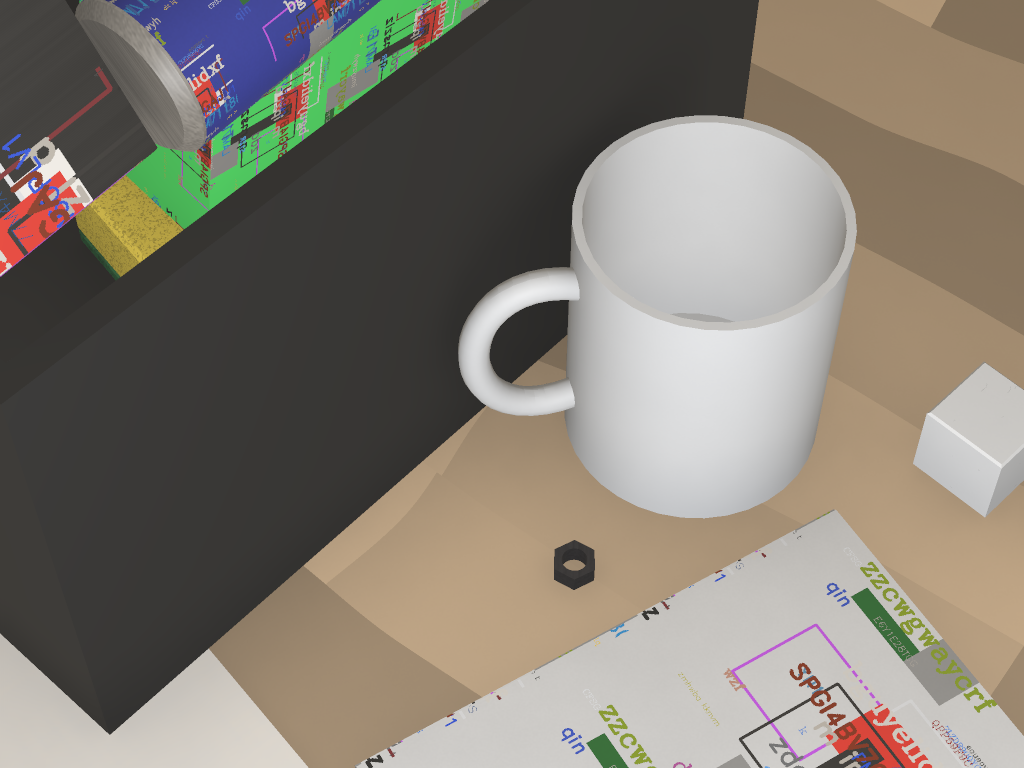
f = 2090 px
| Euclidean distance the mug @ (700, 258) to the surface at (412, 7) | 0.127 metres |
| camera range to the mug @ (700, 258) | 0.704 metres |
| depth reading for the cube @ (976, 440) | 0.665 metres |
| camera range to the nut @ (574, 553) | 0.670 metres |
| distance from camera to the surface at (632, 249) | 0.692 metres |
